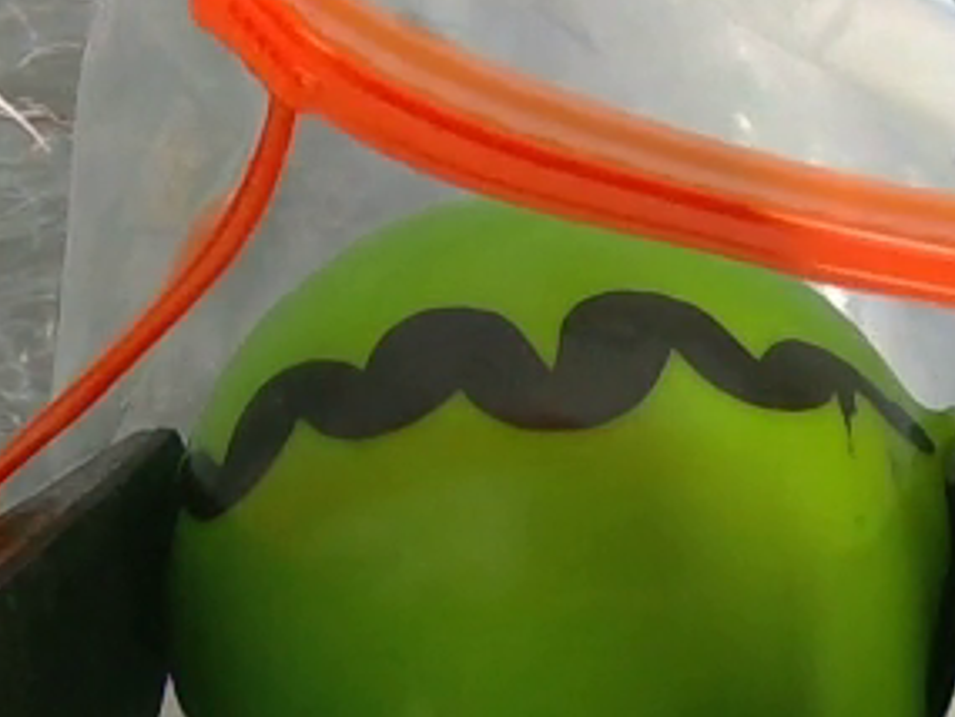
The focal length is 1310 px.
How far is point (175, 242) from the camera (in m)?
0.257
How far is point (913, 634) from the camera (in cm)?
12.1
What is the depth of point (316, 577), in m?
0.109
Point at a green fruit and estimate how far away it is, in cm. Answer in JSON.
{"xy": [567, 527], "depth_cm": 10.5}
